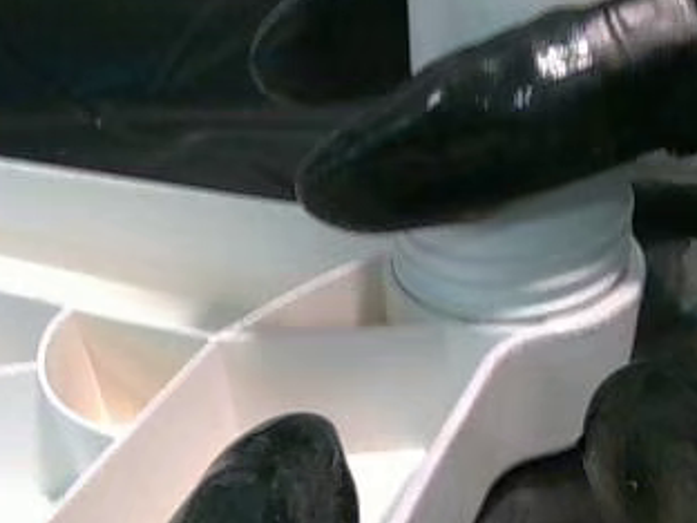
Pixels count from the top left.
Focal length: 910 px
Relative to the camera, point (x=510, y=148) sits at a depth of six inches.
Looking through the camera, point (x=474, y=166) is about six inches away.
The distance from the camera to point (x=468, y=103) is six inches.
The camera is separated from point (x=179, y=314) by eight inches.
